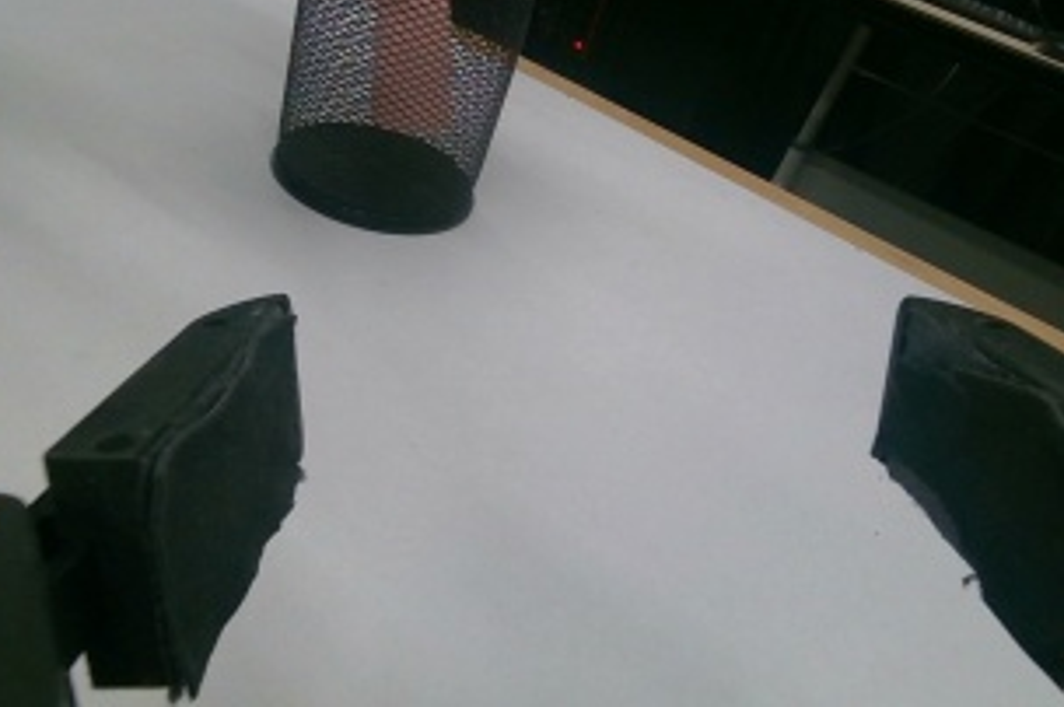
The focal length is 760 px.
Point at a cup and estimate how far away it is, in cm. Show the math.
Pixel: (386, 92)
Edge pixels: (296, 46), (502, 101)
Size in pixels = sqrt((502 - 296)^2 + (101 - 46)^2) = 213 px
True size: about 7.5 cm
Distance = focal length * true size / size in pixels = 760 * 7.5 / 213 = 26.8 cm
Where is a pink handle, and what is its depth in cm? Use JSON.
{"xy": [414, 26], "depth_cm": 24.7}
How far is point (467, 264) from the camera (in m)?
0.286
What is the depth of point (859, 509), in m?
0.235
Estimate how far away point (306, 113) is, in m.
0.274
